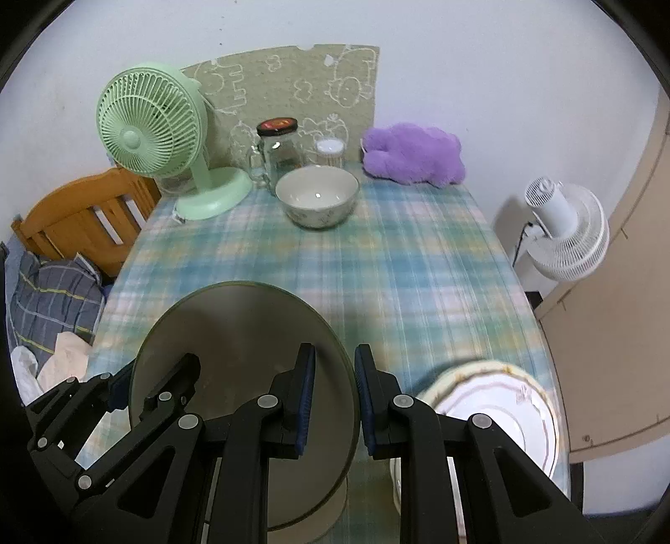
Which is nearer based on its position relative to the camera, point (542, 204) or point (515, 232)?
point (542, 204)

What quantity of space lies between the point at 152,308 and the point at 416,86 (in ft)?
2.07

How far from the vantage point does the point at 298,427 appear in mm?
70

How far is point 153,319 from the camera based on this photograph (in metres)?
0.31

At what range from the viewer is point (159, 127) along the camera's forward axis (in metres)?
0.24

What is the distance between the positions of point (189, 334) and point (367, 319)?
223 mm

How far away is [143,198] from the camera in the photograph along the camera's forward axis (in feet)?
1.69

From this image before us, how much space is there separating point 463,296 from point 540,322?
3.943 feet

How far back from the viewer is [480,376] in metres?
0.22

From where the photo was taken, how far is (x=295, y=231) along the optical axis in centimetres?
40.8

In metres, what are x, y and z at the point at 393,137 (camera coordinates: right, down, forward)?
(0.121, -0.297, 0.445)

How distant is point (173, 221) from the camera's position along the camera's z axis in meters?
0.43

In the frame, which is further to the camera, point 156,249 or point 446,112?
point 446,112

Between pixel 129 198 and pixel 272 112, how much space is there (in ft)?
1.58

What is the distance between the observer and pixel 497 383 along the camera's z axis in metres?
0.21

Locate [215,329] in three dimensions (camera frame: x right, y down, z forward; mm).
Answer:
(-71, 26, 142)

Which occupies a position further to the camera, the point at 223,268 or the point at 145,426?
the point at 223,268

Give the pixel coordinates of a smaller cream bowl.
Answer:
(317, 202)
